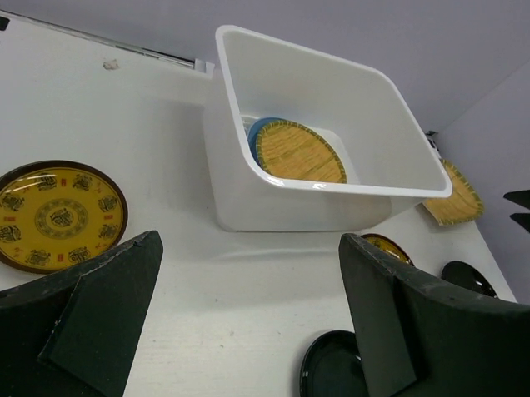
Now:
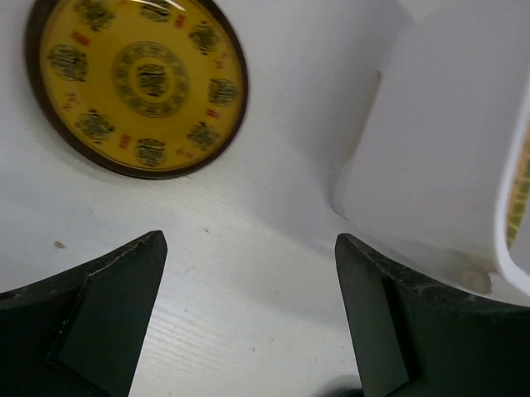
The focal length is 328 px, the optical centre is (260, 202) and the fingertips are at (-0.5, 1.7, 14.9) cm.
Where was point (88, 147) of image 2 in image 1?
[38, 269]
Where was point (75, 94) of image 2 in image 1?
[19, 246]
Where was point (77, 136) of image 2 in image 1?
[29, 266]
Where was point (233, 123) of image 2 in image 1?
[122, 215]
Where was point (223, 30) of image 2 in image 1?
[90, 173]
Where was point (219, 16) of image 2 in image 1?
[84, 167]
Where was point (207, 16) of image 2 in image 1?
[77, 171]
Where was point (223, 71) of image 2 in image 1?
[103, 193]
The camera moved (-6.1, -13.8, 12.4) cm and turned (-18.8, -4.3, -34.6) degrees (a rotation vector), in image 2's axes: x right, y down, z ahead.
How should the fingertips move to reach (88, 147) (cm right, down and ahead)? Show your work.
Match in image 1: (38, 269)
Lens distortion: small
Corrected for the turn = (38, 269) rotated by (18.8, 4.3, 34.6) degrees = (94, 34)
Disparity in y = 34 - 147 = -113 px
Pixels from centre = 34 - 202 = -168 px
Depth = (focal length × move down - pixels from centre × move ahead) / disparity = (328 × (-13.8) - (-168) × 12.4) / (-113) = (-4526.4 - (-2083.2)) / (-113) = -2443.2 / (-113) = 21.6 cm
Right of the camera = (x - centre x) × depth / focal length = (88 - 260) × 21.6 / 328 = -11.3 cm
Down from the camera = (y - centre y) × depth / focal length = (147 - 202) × 21.6 / 328 = -3.6 cm
Offset = (right, down, depth) - fingertips = (-11.3, -3.6, 21.6) - (-0.5, 1.7, 14.9) = (-10.8, -5.3, 6.7) cm
Between the fingers? no
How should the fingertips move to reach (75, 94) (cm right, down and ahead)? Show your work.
Match in image 1: (19, 246)
Lens distortion: small
Corrected for the turn = (19, 246) rotated by (18.8, 4.3, 34.6) degrees = (87, 1)
Disparity in y = 1 - 94 = -93 px
Pixels from centre = 1 - 202 = -201 px
Depth = (focal length × move down - pixels from centre × move ahead) / disparity = (328 × (-13.8) - (-201) × 12.4) / (-93) = (-4526.4 - (-2492.4)) / (-93) = -2034 / (-93) = 21.9 cm
Right of the camera ≈ -12.5 cm
Down from the camera ≈ -7.4 cm
Offset = (right, down, depth) - fingertips = (-12.5, -7.4, 21.9) - (-0.5, 1.7, 14.9) = (-12.0, -9.1, 7.0) cm
Between the fingers? no
